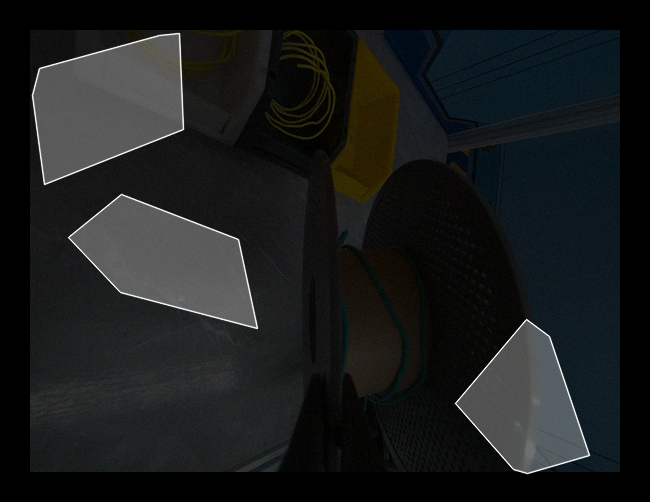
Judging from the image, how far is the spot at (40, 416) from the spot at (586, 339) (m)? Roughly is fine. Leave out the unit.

0.93

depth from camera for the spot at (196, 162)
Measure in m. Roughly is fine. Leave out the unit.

0.27

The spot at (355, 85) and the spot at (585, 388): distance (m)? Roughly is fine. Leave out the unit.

0.81

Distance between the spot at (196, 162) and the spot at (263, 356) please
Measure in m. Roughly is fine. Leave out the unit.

0.24

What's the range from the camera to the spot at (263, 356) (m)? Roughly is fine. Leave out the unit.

0.35

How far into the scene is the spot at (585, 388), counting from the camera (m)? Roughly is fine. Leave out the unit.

0.57

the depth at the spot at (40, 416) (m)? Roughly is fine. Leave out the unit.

0.20

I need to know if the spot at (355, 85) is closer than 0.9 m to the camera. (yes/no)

Yes.

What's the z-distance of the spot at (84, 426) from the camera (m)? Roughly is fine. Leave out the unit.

0.22

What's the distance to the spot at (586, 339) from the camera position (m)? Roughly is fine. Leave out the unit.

0.58

